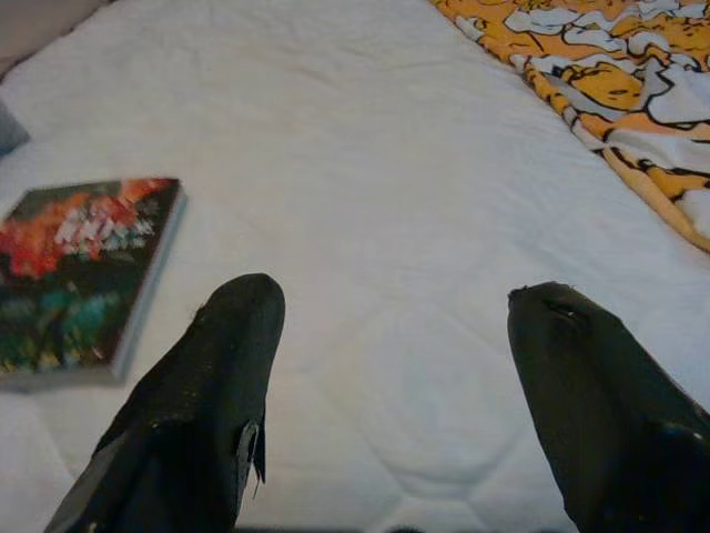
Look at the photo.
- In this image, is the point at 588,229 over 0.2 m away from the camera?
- yes
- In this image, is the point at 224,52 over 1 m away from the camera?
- no
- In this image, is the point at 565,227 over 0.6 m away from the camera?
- no
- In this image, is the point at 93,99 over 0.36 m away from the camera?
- yes
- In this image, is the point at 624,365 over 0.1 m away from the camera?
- no
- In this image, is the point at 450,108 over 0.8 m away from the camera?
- no
